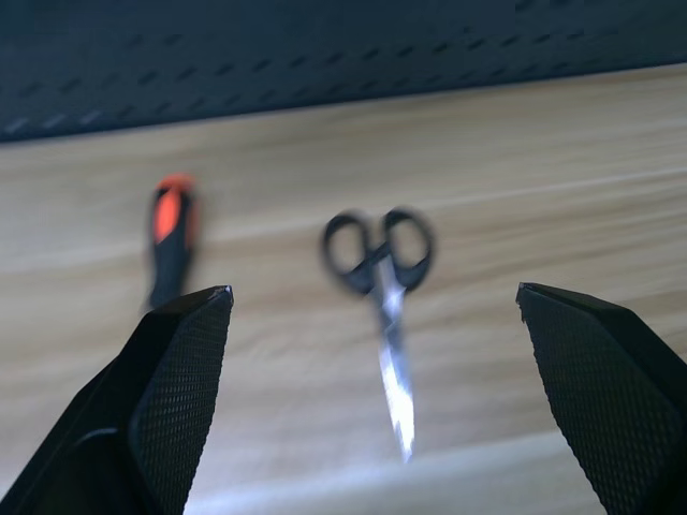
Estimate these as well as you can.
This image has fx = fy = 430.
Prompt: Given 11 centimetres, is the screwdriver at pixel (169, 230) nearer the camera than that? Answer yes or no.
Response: no

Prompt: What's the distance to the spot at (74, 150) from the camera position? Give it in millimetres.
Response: about 303 millimetres

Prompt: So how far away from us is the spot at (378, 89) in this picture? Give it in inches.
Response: about 13 inches

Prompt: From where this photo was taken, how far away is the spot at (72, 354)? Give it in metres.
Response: about 0.23 metres

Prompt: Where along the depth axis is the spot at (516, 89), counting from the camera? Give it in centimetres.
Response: about 34 centimetres

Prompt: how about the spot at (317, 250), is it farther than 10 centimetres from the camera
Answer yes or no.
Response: yes

